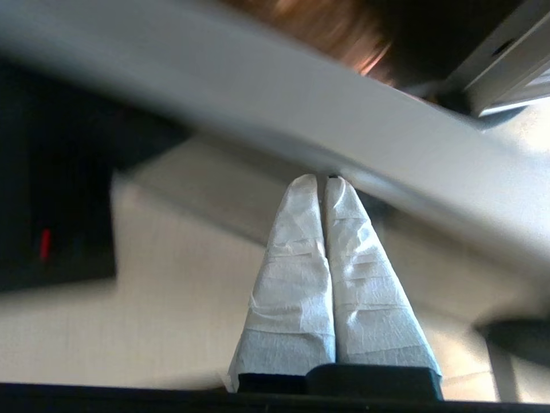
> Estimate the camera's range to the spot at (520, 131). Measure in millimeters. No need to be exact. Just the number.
467
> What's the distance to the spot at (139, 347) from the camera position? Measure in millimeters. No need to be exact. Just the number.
350
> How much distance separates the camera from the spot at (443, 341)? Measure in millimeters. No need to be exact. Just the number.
408
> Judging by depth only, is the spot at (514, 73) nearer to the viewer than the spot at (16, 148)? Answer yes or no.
Yes
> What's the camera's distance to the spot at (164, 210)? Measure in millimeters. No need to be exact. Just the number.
379
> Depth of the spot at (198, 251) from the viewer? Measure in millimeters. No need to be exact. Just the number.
376
